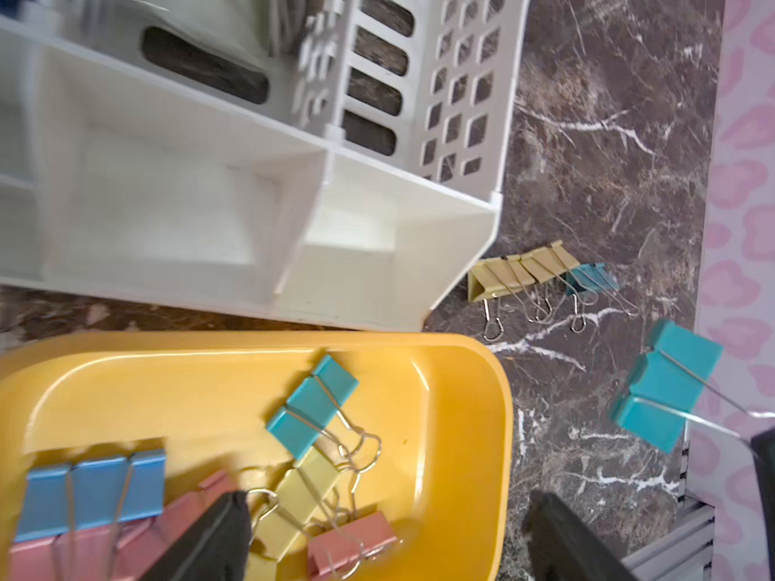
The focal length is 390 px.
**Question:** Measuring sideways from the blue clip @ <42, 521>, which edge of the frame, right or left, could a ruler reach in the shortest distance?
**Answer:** left

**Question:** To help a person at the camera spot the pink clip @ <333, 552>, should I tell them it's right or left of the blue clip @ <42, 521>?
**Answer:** right

